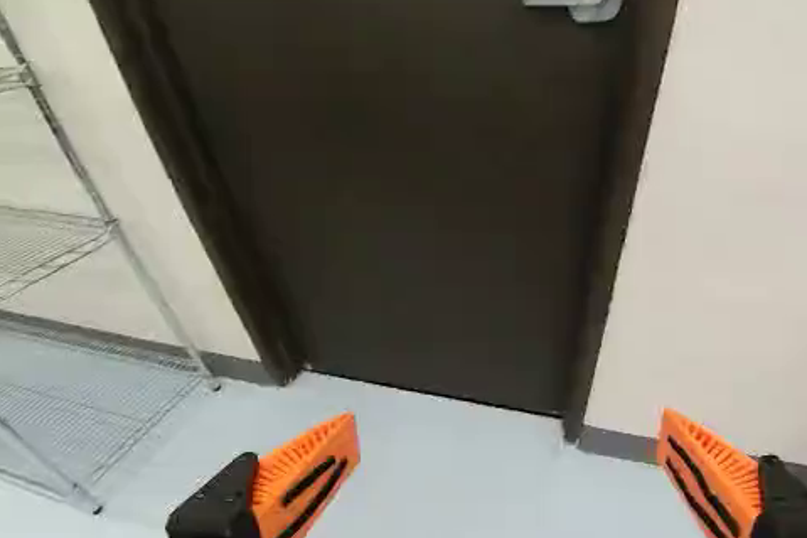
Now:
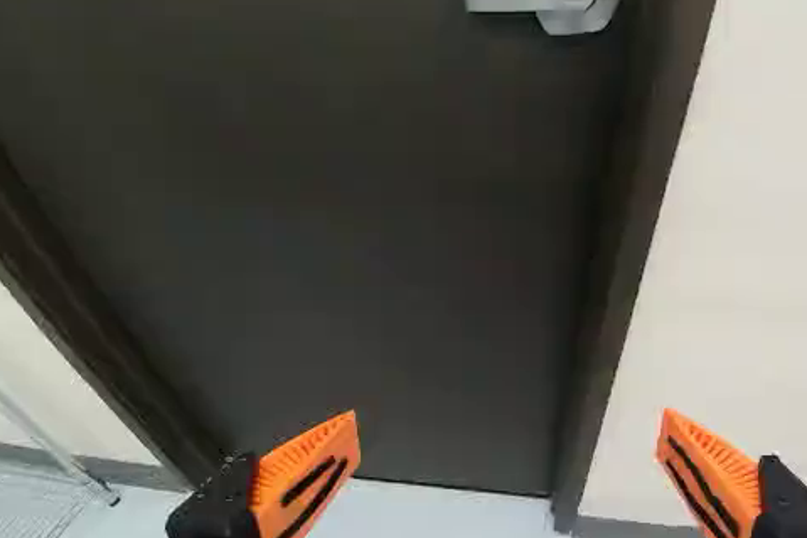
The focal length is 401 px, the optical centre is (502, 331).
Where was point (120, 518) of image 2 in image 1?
[217, 403]
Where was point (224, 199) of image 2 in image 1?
[338, 141]
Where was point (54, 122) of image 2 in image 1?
[226, 79]
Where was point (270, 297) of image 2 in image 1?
[360, 221]
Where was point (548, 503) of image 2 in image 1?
[560, 421]
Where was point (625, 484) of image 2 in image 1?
[625, 398]
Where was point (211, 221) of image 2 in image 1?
[326, 158]
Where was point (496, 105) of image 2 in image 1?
[537, 73]
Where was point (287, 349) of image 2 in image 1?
[366, 267]
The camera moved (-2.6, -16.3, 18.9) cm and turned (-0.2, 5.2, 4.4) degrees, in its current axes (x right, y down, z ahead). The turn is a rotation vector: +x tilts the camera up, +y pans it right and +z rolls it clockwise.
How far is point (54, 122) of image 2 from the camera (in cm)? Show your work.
In image 1: (226, 79)
Lens distortion: too large to triangulate
Estimated depth ≈ 53.3 cm
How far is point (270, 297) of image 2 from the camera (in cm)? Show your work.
In image 1: (360, 221)
Lens distortion: small
Without the rotation = (360, 221) rotated by (0.2, -5.2, -4.4) degrees = (309, 228)
Disparity in y = 228 - 297 = -69 px
Pixels from centre = 228 - 331 = -103 px
Depth = (focal length × move down - pixels from centre × move ahead) / disparity = (401 × (-16.3) - (-103) × 18.9) / (-69) = (-6536.3 - (-1946.7)) / (-69) = -4589.6 / (-69) = 66.5 cm
